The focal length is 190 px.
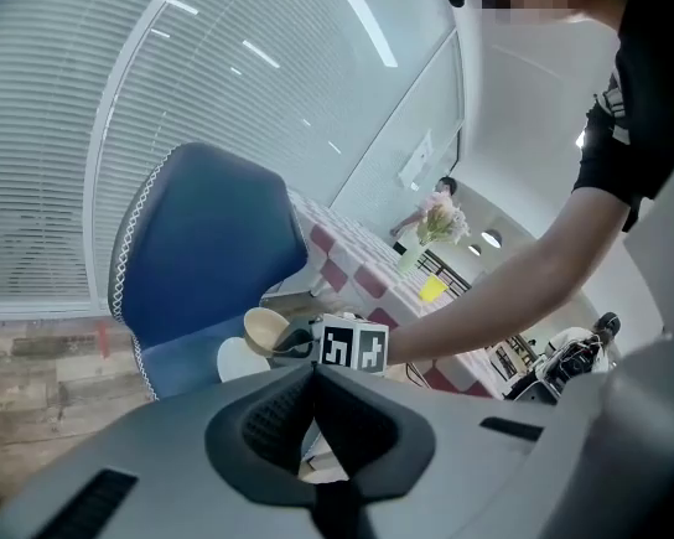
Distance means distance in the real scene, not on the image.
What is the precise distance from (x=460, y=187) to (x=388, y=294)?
11.628ft

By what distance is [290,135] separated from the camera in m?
0.672

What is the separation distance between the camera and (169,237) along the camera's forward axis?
7.86 inches

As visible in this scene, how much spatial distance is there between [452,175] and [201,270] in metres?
3.649

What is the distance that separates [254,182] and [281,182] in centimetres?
10.1

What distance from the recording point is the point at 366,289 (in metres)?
0.450

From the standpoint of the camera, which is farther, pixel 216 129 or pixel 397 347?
pixel 216 129

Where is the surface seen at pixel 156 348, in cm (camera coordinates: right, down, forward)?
(-37.4, 16.8, 27.1)

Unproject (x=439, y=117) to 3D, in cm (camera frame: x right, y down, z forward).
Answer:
(96.0, -138.3, 134.2)

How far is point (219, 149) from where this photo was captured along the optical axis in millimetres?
251

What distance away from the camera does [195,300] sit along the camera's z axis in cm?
31.3

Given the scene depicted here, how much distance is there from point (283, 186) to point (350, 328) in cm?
38.0

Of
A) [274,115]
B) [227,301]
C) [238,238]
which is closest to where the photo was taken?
[238,238]

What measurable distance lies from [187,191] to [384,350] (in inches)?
13.74

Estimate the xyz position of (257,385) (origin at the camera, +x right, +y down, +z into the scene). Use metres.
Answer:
(-0.036, 0.054, 0.073)

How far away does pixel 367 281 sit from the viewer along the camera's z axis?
17.66 inches

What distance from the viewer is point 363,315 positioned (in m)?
0.451

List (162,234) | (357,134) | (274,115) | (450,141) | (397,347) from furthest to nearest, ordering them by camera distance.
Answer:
(450,141) → (357,134) → (274,115) → (397,347) → (162,234)

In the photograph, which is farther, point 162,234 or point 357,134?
point 357,134

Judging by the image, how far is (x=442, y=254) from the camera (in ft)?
14.057

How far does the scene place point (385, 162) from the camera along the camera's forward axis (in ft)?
4.199

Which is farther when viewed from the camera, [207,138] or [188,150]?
[207,138]

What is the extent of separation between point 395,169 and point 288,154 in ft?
3.445
